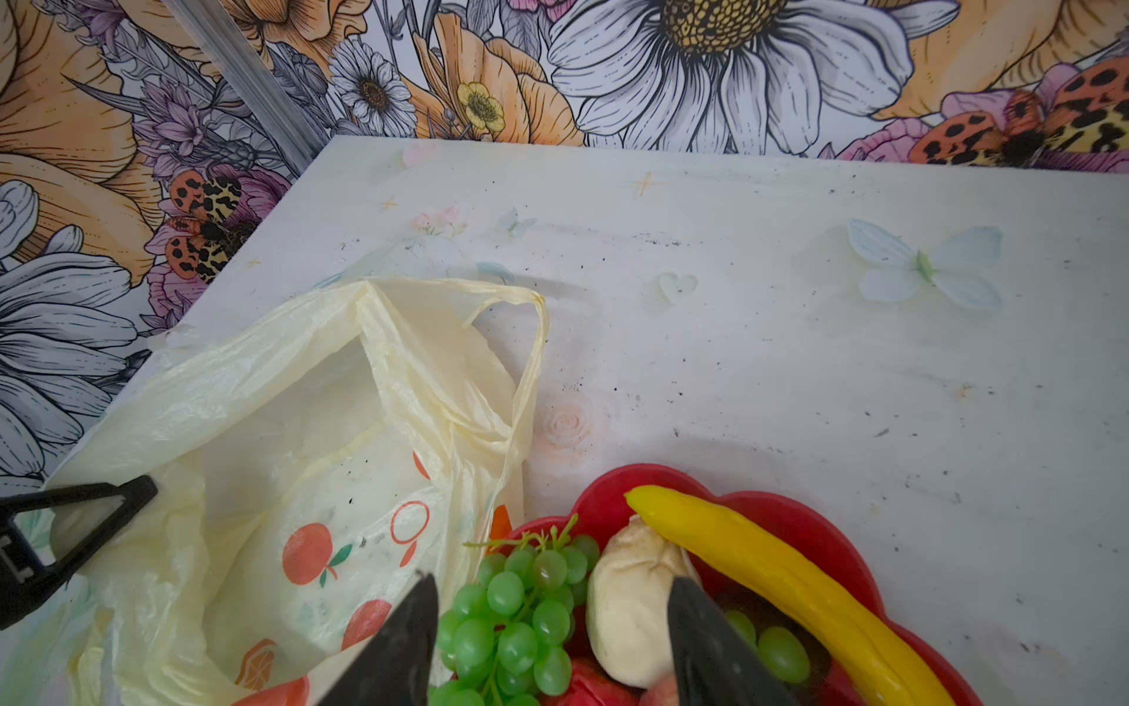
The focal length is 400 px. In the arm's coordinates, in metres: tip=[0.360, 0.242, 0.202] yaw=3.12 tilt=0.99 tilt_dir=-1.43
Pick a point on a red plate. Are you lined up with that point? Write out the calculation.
Red plate: pixel (601, 508)
Where the gripper would land, going straight down: (609, 604)
Offset right in the image ≈ -0.003 m
Offset up in the image ≈ 0.049 m
Image right, in the arm's axes = (cos(yaw), sin(yaw)) = (cos(3.12), sin(3.12)) = (-1.000, 0.022)
Image up, in the arm's axes = (-sin(yaw), cos(yaw)) = (-0.022, -1.000)
Move = offset right × image right + offset up × image up = -0.003 × (-1.000, 0.022) + 0.049 × (-0.022, -1.000) = (0.002, -0.049) m
New position = tip + move = (0.360, 0.242) + (0.002, -0.049) = (0.362, 0.193) m
Distance to move = √(0.002² + (-0.049)²) = 0.049 m
Lined up (within 0.02 m)? 0.049 ≥ 0.02, so no
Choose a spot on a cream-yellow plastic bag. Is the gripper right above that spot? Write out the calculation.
Cream-yellow plastic bag: pixel (331, 445)
Where the gripper would land, going straight down: (609, 604)
Offset right in the image ≈ -0.255 m
Offset up in the image ≈ 0.124 m
Image right, in the arm's axes = (cos(yaw), sin(yaw)) = (cos(3.12), sin(3.12)) = (-1.000, 0.022)
Image up, in the arm's axes = (-sin(yaw), cos(yaw)) = (-0.022, -1.000)
Move = offset right × image right + offset up × image up = -0.255 × (-1.000, 0.022) + 0.124 × (-0.022, -1.000) = (0.252, -0.130) m
New position = tip + move = (0.360, 0.242) + (0.252, -0.130) = (0.612, 0.112) m
Distance to move = √(0.252² + (-0.130)²) = 0.284 m
Lined up (within 0.02 m)? 0.284 ≥ 0.02, so no
